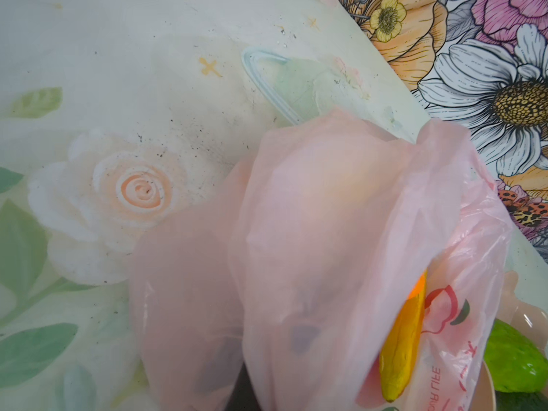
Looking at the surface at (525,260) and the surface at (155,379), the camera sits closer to the surface at (155,379).
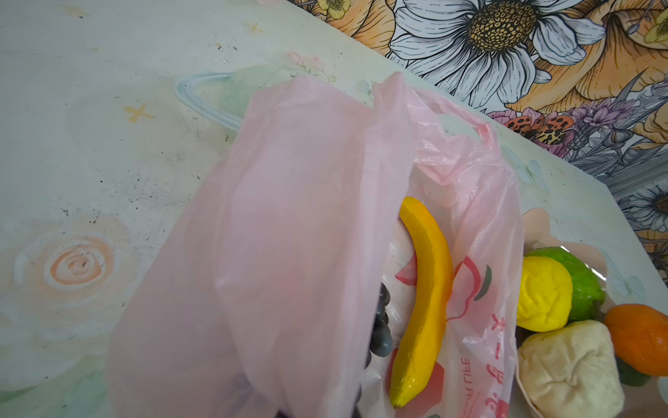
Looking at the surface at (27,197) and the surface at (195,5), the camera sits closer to the surface at (27,197).
